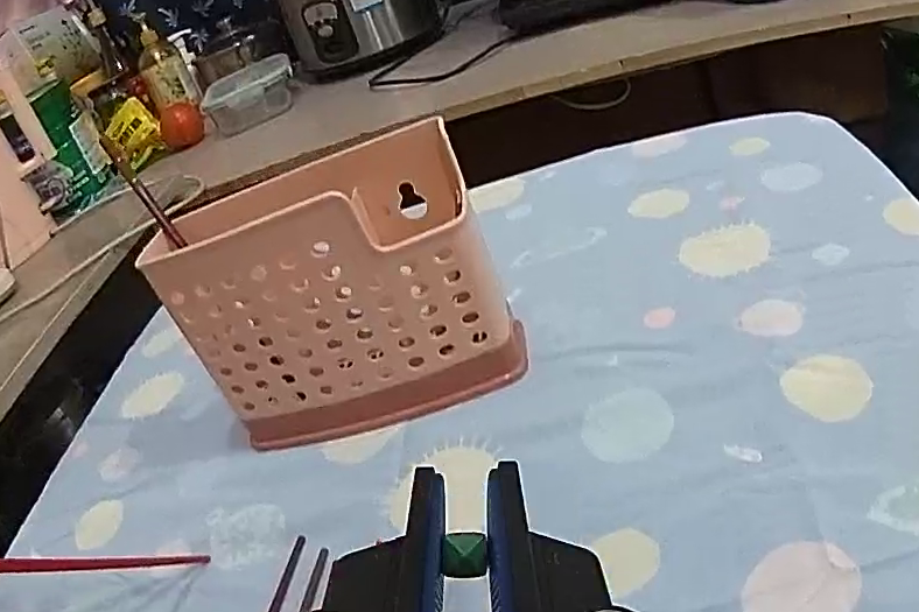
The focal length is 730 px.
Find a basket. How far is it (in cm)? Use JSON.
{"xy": [336, 294], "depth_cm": 38.0}
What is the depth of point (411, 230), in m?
0.427
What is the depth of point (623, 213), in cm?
53.0
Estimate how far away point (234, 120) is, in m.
1.012
